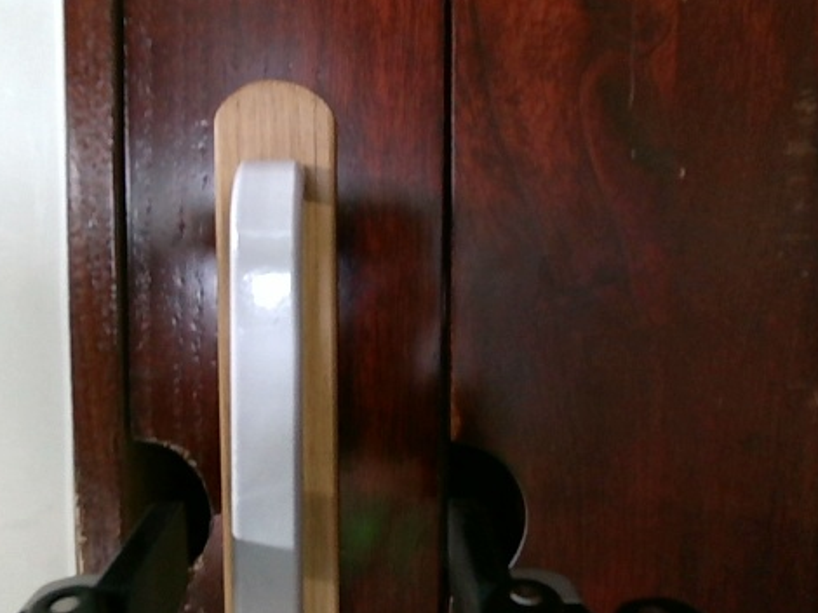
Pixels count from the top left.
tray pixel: not in the image
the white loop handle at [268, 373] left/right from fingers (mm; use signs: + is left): +6
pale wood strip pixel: [317, 127]
